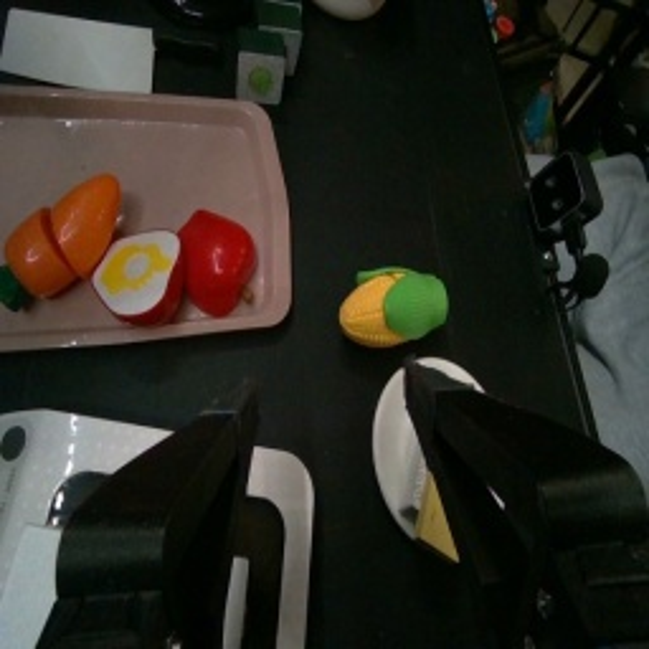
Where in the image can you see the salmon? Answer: Not in frame.
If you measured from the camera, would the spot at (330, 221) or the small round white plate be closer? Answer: The small round white plate.
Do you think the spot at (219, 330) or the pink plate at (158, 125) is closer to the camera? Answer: The spot at (219, 330).
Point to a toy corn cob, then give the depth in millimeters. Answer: (399, 308), 274 mm
